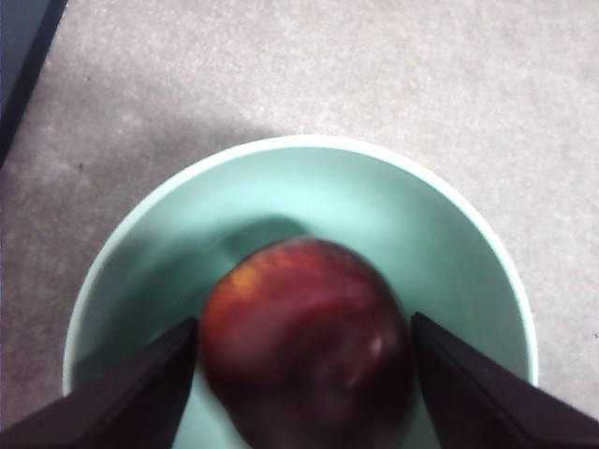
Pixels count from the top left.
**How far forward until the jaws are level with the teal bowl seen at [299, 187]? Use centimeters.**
Something like 2.8 cm.

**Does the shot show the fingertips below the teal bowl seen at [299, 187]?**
Yes.

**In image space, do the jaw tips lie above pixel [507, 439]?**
Yes.

